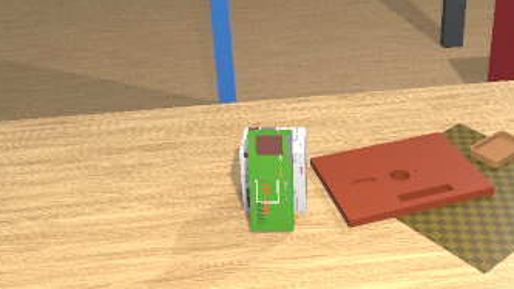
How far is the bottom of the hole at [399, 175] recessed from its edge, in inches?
Roughly 0.4 inches

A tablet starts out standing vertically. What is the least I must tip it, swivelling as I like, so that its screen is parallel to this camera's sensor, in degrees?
Roughly 32 deg

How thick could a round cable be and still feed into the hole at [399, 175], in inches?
Roughly 1.1 inches

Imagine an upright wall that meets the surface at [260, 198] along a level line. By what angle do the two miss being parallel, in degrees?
Roughly 14 deg

